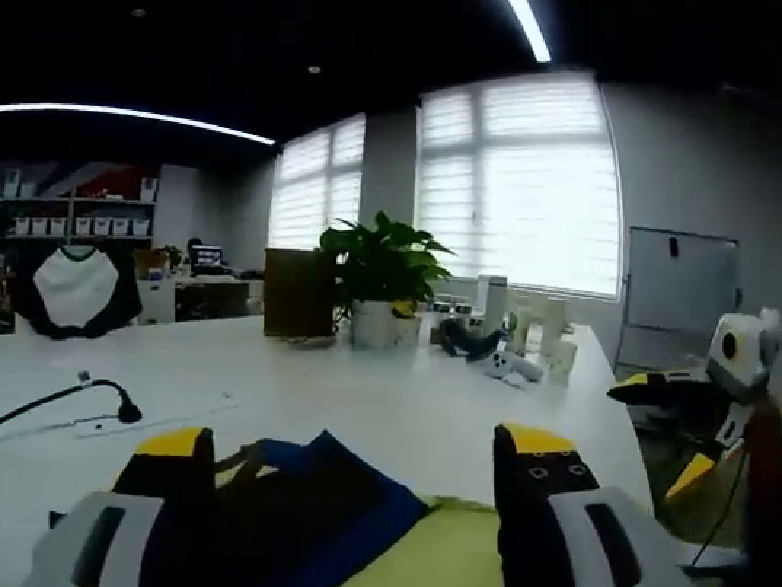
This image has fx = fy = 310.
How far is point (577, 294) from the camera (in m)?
1.725
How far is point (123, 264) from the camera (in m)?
0.794
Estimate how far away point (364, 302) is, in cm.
81.7
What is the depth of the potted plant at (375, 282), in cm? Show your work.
Physical size: about 30.5 cm
Edge pixels: (335, 292), (443, 268)
Apparent size = sqrt((443 - 335)^2 + (292 - 268)^2) = 111 px
Distance from the camera = focal length * physical size / apparent size = 310 * 30.5 / 111 = 85.2 cm
